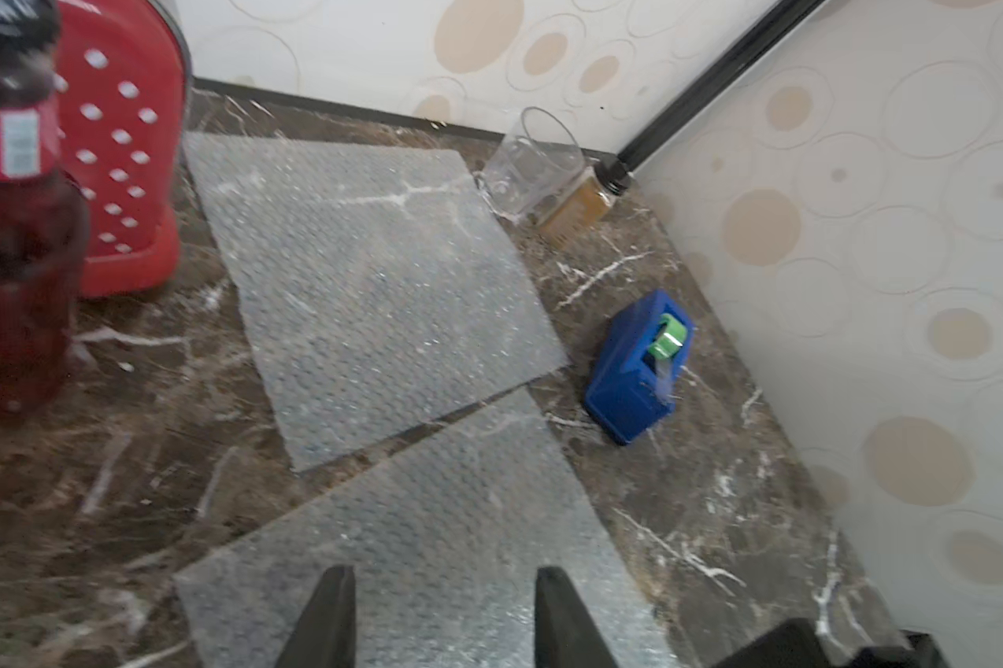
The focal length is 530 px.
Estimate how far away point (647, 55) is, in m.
0.715
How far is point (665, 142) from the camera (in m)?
0.851
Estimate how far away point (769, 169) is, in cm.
76.3
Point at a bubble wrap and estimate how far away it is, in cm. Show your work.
Position in the image: (388, 297)
Edge pixels: (334, 143), (432, 418)
Size in the image = √((432 − 334)² + (418 − 143)²) = 292 px
Real size ≈ 25.3 cm
Distance = focal length × real size / size in the image = 530 × 25.3 / 292 = 45.9 cm
